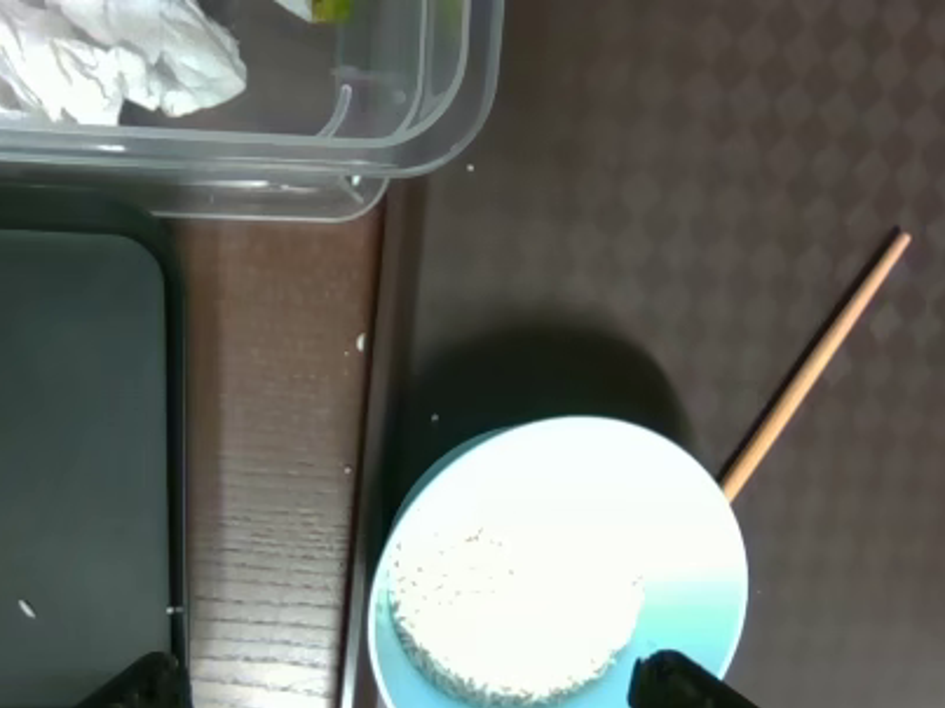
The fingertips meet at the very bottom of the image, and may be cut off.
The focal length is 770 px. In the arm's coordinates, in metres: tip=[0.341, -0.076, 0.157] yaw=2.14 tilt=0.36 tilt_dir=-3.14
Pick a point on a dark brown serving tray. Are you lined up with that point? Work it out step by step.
Dark brown serving tray: at (627, 254)
Spot straight below the gripper: (305, 449)
Gap right in the picture ≈ 0.109 m
Gap up in the picture ≈ 0.067 m
Picture right, in the arm's axes = (cos(yaw), sin(yaw)) = (cos(2.14), sin(2.14)) = (-0.539, 0.842)
Picture up, in the arm's axes = (-sin(yaw), cos(yaw)) = (-0.842, -0.539)
Move = gap right * picture right + gap up * picture up = 0.109 * (-0.539, 0.842) + 0.067 * (-0.842, -0.539) = (-0.115, 0.056) m
Goal = tip + move = (0.341, -0.076) + (-0.115, 0.056) = (0.226, -0.020) m
Distance to move = sqrt((-0.115)^2 + 0.056^2) = 0.128 m
Lined up (within 0.02 m)? 0.128 >= 0.02, so no
